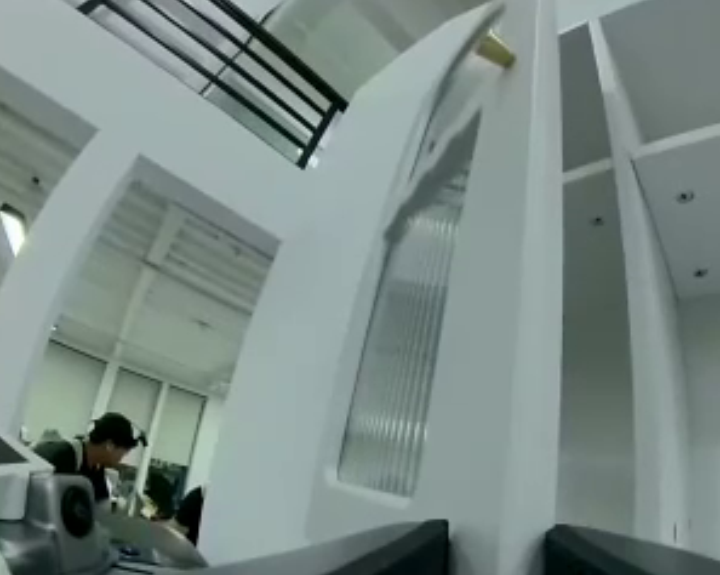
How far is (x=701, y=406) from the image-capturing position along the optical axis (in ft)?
0.864

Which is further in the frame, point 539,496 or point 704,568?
point 539,496

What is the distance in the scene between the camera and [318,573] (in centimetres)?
6.3

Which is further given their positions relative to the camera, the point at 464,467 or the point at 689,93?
the point at 689,93

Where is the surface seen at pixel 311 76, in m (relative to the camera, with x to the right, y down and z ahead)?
(-0.407, -1.465, 2.598)

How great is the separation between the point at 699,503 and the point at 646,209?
1.015 feet

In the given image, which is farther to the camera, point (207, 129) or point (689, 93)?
point (207, 129)

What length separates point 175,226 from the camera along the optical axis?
2277 mm

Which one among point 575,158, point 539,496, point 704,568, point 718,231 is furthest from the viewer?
point 575,158

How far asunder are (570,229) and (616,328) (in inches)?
6.72

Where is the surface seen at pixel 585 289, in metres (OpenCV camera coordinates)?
(0.267, -0.005, 0.387)

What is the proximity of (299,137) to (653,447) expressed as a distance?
260.6 cm

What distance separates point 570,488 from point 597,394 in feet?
0.406

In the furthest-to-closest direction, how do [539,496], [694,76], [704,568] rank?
[694,76], [539,496], [704,568]

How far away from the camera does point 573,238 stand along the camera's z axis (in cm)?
32.9

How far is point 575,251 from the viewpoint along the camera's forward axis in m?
0.343

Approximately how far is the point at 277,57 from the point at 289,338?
2102mm

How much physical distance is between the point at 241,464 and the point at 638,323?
4.330 ft

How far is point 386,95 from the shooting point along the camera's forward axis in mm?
1967

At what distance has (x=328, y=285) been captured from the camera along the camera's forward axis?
4.008 ft

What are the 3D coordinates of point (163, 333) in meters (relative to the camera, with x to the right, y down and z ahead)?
(-2.295, 0.464, 4.379)

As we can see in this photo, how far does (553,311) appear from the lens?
0.369 ft

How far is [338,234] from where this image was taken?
1.371 metres
